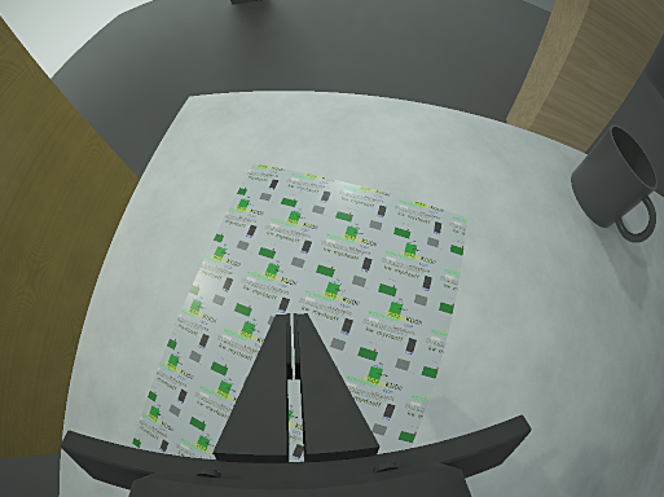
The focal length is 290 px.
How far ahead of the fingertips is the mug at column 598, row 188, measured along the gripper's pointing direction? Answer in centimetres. roughly 8.7 cm
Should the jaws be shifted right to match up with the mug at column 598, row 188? yep
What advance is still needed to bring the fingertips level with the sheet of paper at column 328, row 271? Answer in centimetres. roughly 11.0 cm
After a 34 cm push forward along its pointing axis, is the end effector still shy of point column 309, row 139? nope
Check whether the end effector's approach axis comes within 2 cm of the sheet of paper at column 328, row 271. nope
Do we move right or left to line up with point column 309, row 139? right
